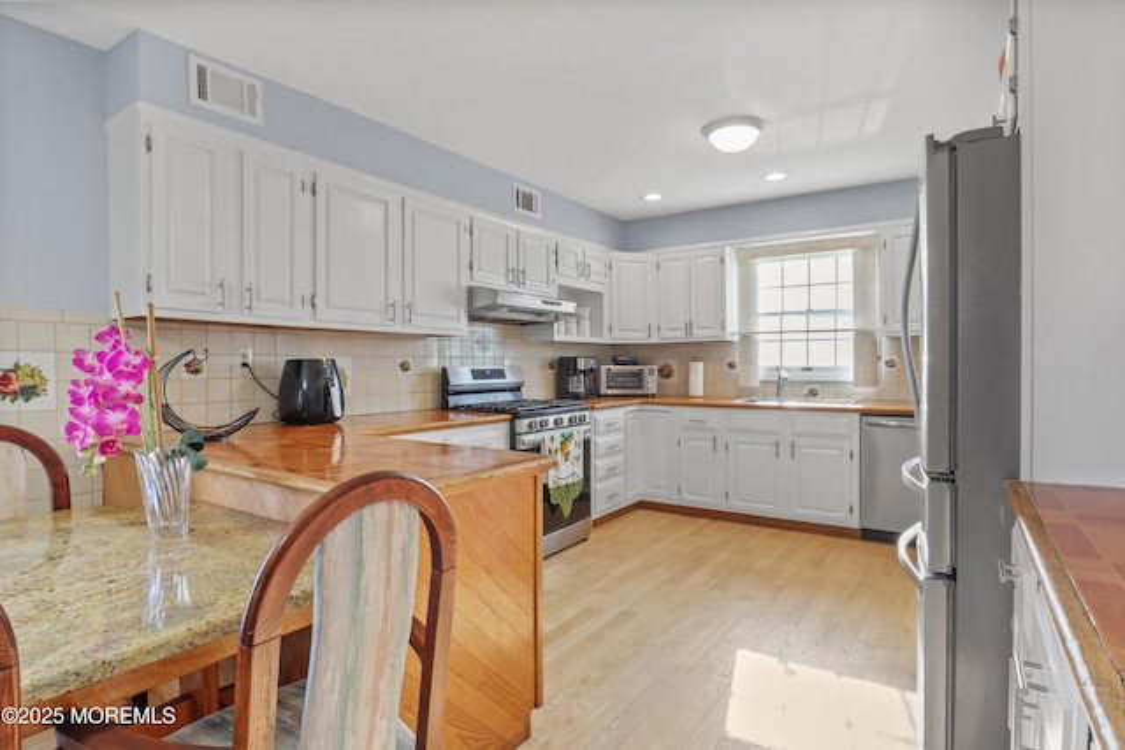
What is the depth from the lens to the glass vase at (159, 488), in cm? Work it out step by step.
Edge pixels: (162, 448), (162, 538)
True size across the view ≈ 20.6 cm
Size in the image = 538 - 448 = 90 px
Focal length ≈ 590 px
Distance = focal length · true size / size in the image = 590 · 20.6 / 90 = 135.0 cm
